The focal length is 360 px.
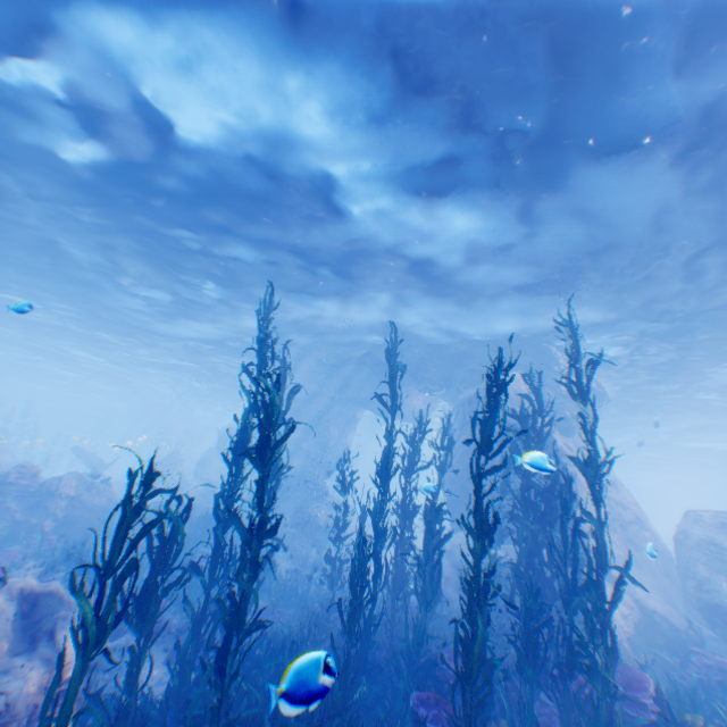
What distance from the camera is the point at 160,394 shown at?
5041 cm

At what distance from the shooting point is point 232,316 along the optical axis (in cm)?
2120

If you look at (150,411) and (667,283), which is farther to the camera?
(150,411)

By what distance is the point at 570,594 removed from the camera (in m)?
6.40

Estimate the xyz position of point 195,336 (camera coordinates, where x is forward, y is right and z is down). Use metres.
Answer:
(25.48, -11.75, -1.87)

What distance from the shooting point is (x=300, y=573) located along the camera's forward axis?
55.9 feet

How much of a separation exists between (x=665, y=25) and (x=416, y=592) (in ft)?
38.6

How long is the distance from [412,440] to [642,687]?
6487 mm

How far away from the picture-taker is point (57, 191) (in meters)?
12.9

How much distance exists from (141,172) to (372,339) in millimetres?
13379

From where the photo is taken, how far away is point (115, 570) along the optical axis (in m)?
4.21

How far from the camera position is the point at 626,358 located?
758 inches

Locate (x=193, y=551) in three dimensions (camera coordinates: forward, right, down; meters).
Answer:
(14.19, -6.63, 7.34)

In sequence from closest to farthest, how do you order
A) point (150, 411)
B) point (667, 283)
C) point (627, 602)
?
point (627, 602), point (667, 283), point (150, 411)

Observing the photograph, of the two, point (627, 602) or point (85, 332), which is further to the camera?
point (85, 332)

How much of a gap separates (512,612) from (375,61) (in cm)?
1196

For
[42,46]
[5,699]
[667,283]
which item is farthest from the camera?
[667,283]

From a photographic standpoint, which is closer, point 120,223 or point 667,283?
point 667,283

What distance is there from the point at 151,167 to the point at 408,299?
10588 mm

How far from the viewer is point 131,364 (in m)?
35.8

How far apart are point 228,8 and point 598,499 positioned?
454 inches

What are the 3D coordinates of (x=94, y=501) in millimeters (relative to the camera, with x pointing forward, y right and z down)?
(14945, -11046, 5675)

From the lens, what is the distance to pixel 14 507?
13.5 metres
